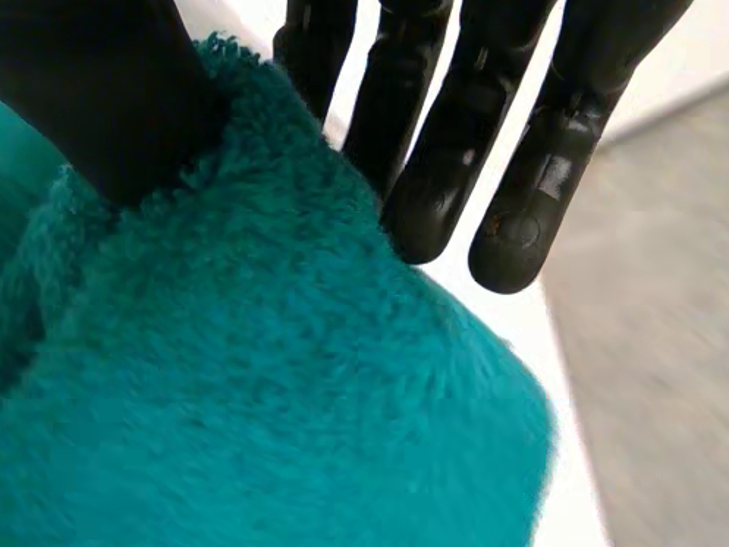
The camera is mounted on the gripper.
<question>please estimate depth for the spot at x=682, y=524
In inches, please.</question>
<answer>Looks like 22.7in.</answer>
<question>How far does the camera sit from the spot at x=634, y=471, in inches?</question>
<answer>Around 24.6in.</answer>
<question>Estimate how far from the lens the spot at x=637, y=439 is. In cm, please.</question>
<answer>Maybe 63.8cm.</answer>
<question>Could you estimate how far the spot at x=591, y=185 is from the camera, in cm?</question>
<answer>That's 82.8cm.</answer>
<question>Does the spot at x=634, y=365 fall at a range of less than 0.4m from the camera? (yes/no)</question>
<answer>No</answer>
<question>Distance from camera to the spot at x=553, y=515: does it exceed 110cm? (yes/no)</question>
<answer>No</answer>
